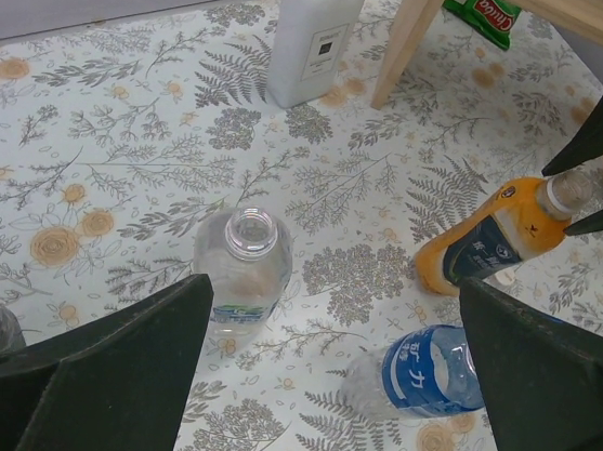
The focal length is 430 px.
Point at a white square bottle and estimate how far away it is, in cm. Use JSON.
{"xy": [314, 36], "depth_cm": 42.9}
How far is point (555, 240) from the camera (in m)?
0.334
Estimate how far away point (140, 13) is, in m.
0.538
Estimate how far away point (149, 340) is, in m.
0.105
